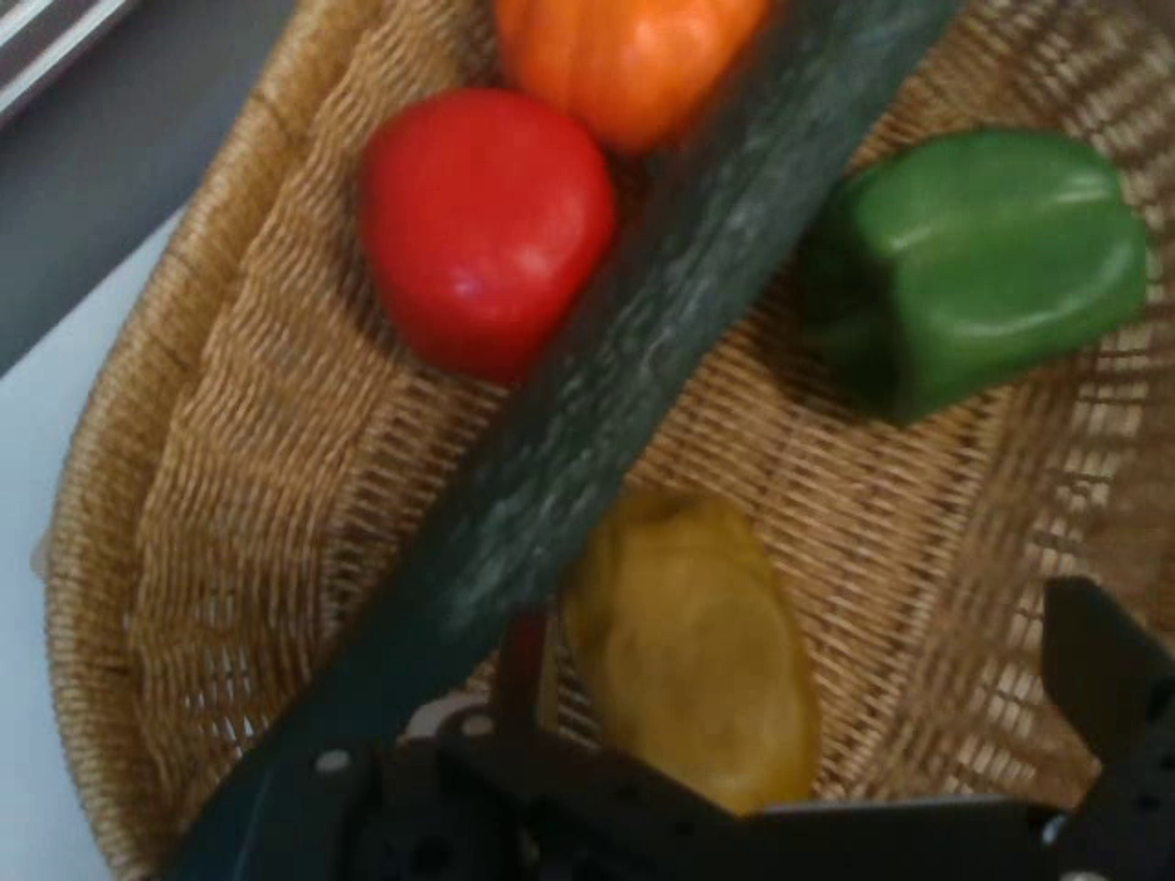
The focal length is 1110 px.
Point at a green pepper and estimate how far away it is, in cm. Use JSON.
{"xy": [973, 257], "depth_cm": 28.0}
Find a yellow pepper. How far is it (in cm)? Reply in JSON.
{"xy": [696, 643], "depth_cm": 26.8}
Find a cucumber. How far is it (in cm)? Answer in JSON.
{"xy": [680, 312], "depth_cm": 26.8}
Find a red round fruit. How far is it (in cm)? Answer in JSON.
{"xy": [487, 224], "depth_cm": 28.3}
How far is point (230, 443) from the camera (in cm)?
30.4
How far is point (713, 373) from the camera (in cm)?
33.7
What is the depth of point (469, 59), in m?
0.329
